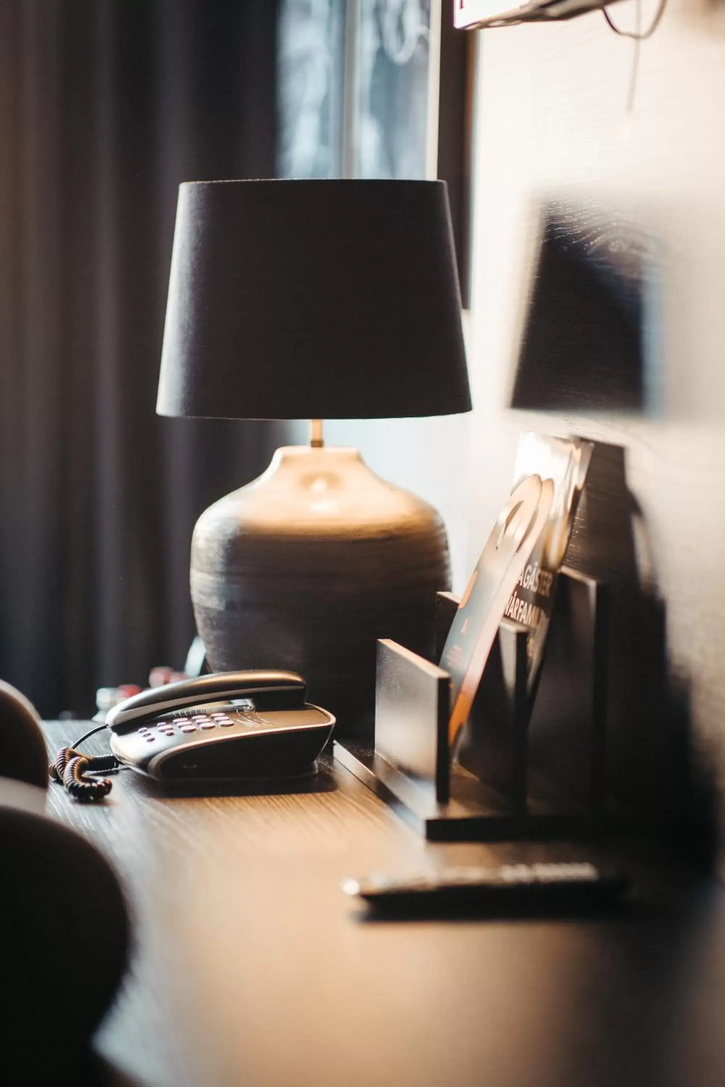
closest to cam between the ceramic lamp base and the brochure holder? the brochure holder
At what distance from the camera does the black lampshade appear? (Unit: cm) 171 centimeters
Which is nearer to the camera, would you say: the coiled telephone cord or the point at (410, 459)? the coiled telephone cord
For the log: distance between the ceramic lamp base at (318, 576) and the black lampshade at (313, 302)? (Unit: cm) 24 centimeters
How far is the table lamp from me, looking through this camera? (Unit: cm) 171 centimeters
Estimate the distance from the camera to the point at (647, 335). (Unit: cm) 152 centimeters
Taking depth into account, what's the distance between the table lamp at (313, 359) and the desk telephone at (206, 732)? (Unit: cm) 34 centimeters
